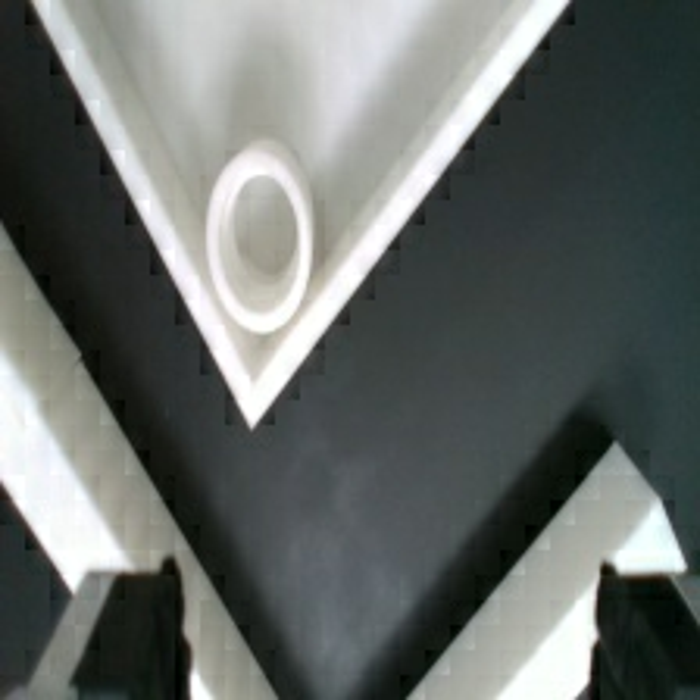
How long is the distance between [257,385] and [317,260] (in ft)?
0.126

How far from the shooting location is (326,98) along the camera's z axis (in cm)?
17.5

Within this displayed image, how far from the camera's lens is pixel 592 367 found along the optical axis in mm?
198

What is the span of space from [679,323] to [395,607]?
0.433 feet

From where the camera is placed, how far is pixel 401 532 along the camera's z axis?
205 millimetres

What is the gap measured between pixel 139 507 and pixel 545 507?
0.162m

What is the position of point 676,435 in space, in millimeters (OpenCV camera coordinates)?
(134, 21, 206)

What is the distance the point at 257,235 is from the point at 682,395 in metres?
0.175

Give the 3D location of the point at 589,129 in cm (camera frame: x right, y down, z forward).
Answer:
(8.6, -4.5, 18.3)

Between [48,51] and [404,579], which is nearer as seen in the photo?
[48,51]

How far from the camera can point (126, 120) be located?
0.154 m

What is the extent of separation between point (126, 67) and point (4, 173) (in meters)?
0.050

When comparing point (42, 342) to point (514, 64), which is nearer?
point (514, 64)

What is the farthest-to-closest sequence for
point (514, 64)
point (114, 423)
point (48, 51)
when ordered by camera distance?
point (114, 423) → point (48, 51) → point (514, 64)

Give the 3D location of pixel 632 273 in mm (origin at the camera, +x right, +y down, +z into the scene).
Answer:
(108, -16, 193)

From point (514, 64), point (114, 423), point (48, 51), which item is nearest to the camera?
point (514, 64)

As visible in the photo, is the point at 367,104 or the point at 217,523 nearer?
the point at 367,104

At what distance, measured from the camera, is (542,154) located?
0.183 m

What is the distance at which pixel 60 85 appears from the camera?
0.171m

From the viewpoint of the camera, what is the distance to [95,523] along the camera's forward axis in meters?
0.171

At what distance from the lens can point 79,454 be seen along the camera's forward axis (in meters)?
0.172

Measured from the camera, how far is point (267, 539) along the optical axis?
203mm
